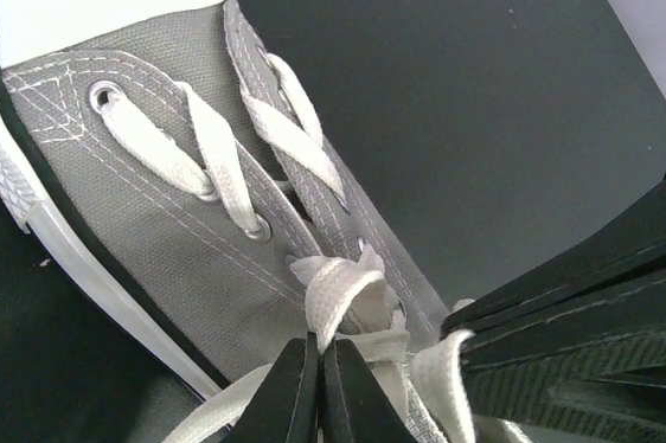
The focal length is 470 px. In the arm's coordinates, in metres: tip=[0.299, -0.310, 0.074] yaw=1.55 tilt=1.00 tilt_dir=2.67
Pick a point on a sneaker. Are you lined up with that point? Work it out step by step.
Sneaker: at (142, 136)
Going straight down, the gripper lands at: (243, 371)
Gap right in the image ≈ -0.038 m
Gap up in the image ≈ 0.052 m
Image right, in the arm's axes = (cos(yaw), sin(yaw)) = (cos(1.55), sin(1.55)) = (0.021, 1.000)
Image up, in the arm's axes = (-sin(yaw), cos(yaw)) = (-1.000, 0.021)
Move = gap right × image right + gap up × image up = -0.038 × (0.021, 1.000) + 0.052 × (-1.000, 0.021) = (-0.053, -0.037) m
New position = tip + move = (0.299, -0.310) + (-0.053, -0.037) = (0.246, -0.347) m
Distance to move = √((-0.053)² + (-0.037)²) = 0.065 m
Lined up (within 0.02 m)? 0.065 ≥ 0.02, so no
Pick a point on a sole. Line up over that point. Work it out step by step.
Sole: at (5, 164)
Going straight down, the gripper lands at: (243, 371)
Gap right in the image ≈ -0.066 m
Gap up in the image ≈ 0.047 m
Image right, in the arm's axes = (cos(yaw), sin(yaw)) = (cos(1.55), sin(1.55)) = (0.021, 1.000)
Image up, in the arm's axes = (-sin(yaw), cos(yaw)) = (-1.000, 0.021)
Move = gap right × image right + gap up × image up = -0.066 × (0.021, 1.000) + 0.047 × (-1.000, 0.021) = (-0.048, -0.065) m
New position = tip + move = (0.299, -0.310) + (-0.048, -0.065) = (0.251, -0.375) m
Distance to move = √((-0.048)² + (-0.065)²) = 0.081 m
Lined up already (within 0.02 m)? 0.081 ≥ 0.02, so no
